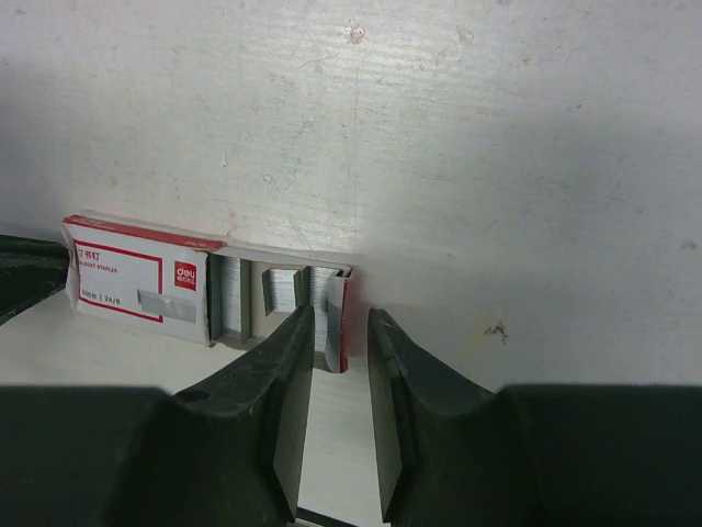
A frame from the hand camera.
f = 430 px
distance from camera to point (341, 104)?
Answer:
I'd say 0.138 meters.
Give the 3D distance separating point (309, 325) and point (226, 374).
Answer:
The distance is about 0.053 meters.
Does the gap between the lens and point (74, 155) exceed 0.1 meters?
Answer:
Yes.
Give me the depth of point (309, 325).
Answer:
0.138 meters.
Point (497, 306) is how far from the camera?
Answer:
The depth is 0.143 meters.
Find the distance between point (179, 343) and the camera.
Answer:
Depth: 0.183 meters.
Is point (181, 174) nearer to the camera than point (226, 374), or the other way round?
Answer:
The closer one is point (226, 374).
